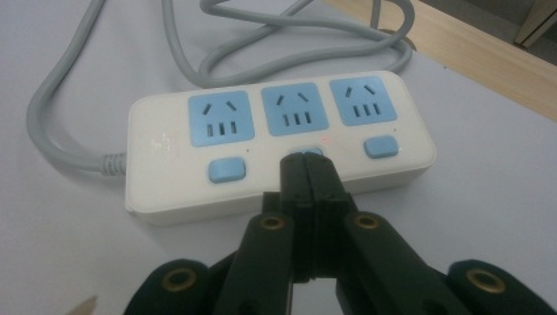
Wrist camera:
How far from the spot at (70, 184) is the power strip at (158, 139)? 67 mm
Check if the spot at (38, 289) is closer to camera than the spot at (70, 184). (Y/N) Y
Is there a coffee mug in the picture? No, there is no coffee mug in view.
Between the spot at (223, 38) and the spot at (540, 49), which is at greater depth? the spot at (540, 49)
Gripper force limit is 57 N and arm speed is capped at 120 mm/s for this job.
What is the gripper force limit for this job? 57 N
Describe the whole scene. A pale surface holds a white power strip with blue socket panels and blue buttons, and its grey cable loops behind it. A black gripper reaches in from the bottom of the view and covers part of the strip's front. A light wooden edge is visible at the top right.
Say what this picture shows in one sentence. A white power strip with light blue sockets and a grey cable lies on a pale surface, with a dark gripper in front of it.
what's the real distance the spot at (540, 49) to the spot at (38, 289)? 1846 mm
